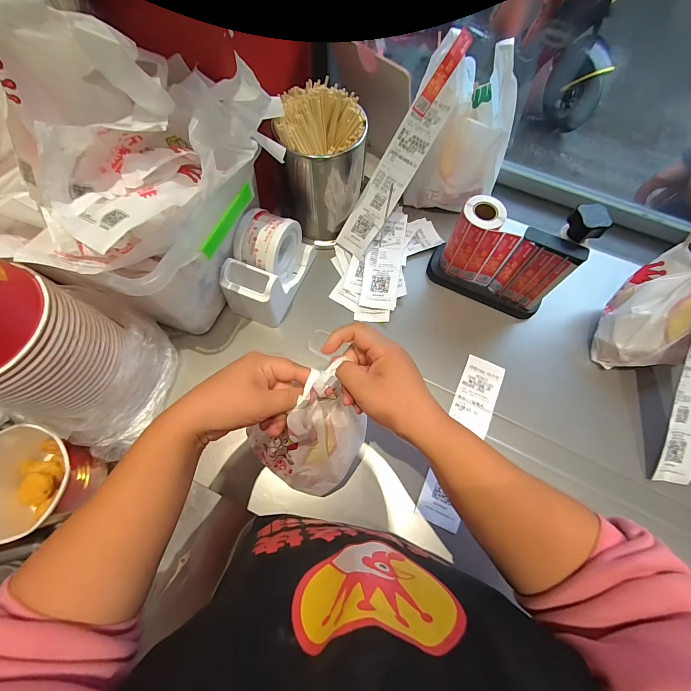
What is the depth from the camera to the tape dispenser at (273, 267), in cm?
48.7
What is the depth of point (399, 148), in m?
0.487
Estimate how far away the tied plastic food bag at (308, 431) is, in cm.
34.9
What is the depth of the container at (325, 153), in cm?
49.7
